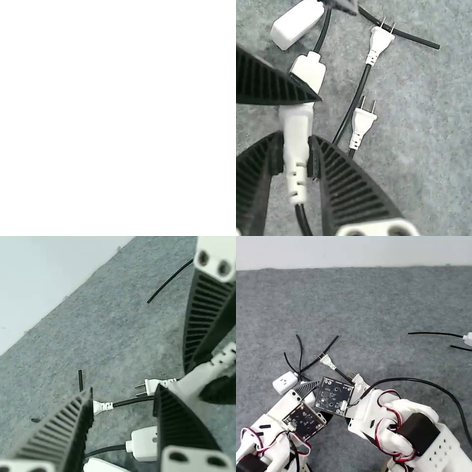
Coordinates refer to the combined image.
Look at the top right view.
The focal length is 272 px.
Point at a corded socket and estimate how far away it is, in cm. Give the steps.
Position in the image: (309, 71)
Endpoints: (297, 57), (323, 78)
Size in pixels = sqrt((323 - 297)^2 + (78 - 57)^2) = 33 px
Physical size ≈ 2.9 cm
Distance = focal length * physical size / size in pixels = 272 * 2.9 / 33 = 23.9 cm
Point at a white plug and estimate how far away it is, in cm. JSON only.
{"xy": [296, 122], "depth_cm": 11.1}
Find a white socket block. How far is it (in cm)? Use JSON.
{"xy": [297, 23], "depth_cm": 23.3}
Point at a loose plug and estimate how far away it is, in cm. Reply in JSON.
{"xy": [379, 40], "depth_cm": 28.0}
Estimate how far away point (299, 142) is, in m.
0.108
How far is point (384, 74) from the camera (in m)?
0.286
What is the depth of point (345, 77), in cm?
27.3
